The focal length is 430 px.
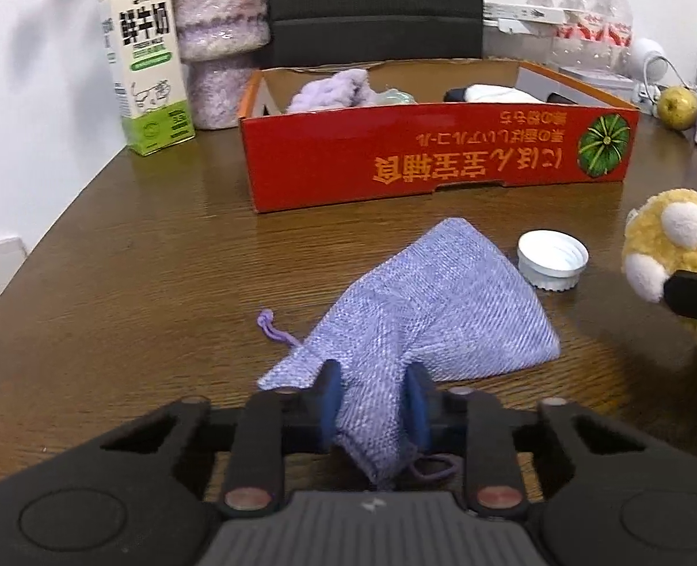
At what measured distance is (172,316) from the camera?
0.222m

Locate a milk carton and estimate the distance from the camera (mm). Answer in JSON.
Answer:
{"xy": [144, 57], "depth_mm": 392}

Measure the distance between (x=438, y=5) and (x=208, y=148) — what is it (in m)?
0.318

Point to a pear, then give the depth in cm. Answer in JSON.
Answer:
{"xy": [677, 106], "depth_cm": 45.2}

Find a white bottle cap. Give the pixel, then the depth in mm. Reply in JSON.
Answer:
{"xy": [553, 259], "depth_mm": 212}

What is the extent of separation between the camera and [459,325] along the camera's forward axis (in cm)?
17.5

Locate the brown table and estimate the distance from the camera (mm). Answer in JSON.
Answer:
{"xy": [136, 287], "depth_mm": 244}

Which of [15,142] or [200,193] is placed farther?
[15,142]

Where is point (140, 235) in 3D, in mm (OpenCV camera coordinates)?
(-158, -34, 297)

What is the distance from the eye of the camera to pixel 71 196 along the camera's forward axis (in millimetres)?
637

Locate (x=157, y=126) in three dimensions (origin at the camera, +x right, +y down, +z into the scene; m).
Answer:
(-0.225, -0.179, 0.443)

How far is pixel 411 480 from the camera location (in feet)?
0.436

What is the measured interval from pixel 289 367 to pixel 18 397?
157mm

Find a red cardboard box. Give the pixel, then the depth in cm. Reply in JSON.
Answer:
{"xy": [435, 155], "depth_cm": 29.2}

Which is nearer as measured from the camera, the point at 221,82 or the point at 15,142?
the point at 221,82

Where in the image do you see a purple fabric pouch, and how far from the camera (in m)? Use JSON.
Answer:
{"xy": [423, 305], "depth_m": 0.186}

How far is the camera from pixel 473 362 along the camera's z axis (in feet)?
0.548

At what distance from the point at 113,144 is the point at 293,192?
1.586 ft

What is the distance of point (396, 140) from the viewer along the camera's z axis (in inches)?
11.07

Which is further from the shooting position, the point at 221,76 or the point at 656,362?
the point at 221,76

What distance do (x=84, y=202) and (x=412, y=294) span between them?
345mm

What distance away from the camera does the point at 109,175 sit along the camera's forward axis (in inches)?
16.30

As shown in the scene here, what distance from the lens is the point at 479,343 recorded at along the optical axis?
0.552 ft
